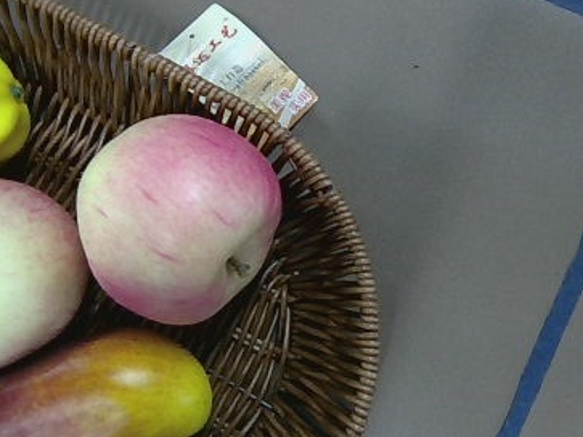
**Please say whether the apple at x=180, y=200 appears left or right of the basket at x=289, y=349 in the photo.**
left

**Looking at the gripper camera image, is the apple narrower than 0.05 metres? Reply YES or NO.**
NO.

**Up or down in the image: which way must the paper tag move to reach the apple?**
down

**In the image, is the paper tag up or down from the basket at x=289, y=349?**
up

